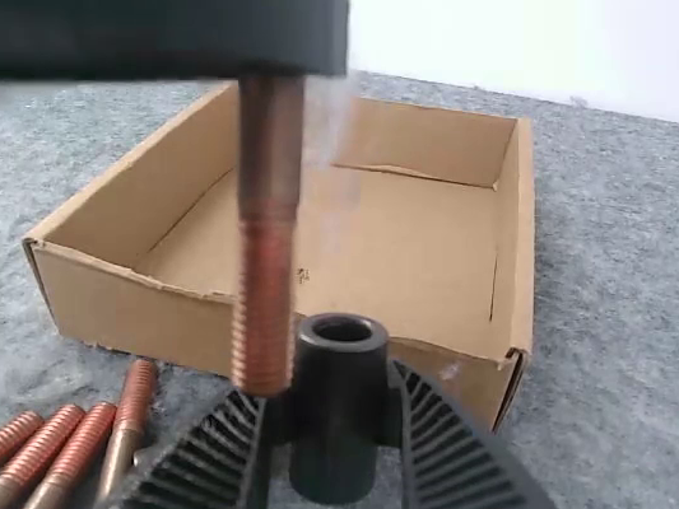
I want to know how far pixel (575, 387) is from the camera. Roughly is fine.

19 cm

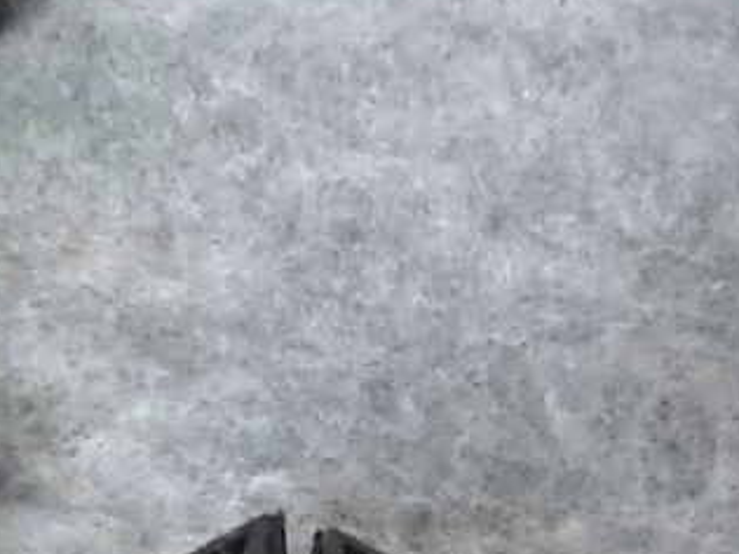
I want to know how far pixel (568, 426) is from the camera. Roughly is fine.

14 cm

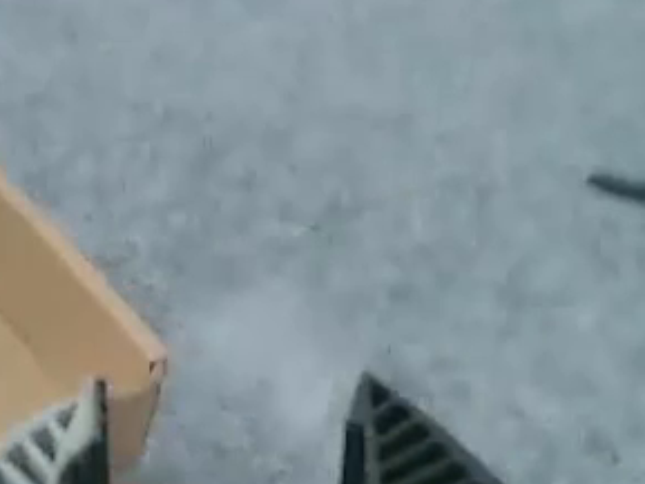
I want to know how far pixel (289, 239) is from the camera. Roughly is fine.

35 cm

